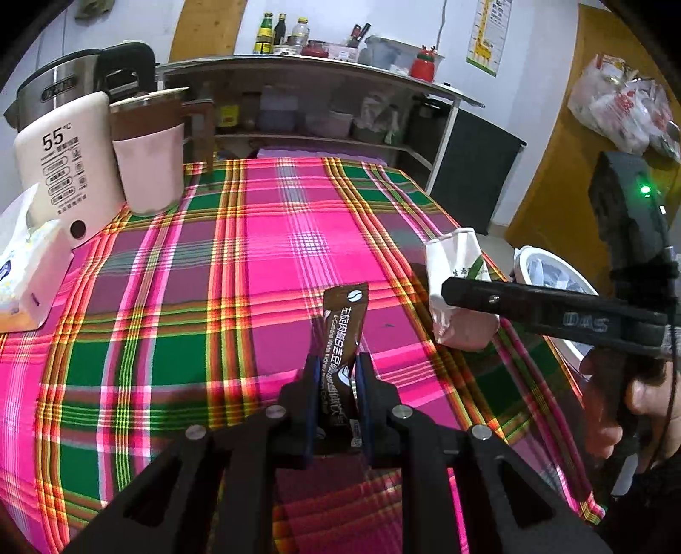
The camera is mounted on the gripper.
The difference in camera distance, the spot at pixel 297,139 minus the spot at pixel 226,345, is 82.7 cm.
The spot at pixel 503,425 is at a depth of 13.4 cm.
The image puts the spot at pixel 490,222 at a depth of 142.4 cm.
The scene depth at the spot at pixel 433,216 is 31.5 cm.
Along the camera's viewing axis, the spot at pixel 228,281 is 18.3 cm out.
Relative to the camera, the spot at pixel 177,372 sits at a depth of 12.9 cm.
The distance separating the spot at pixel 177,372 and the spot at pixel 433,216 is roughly 32.3 cm.
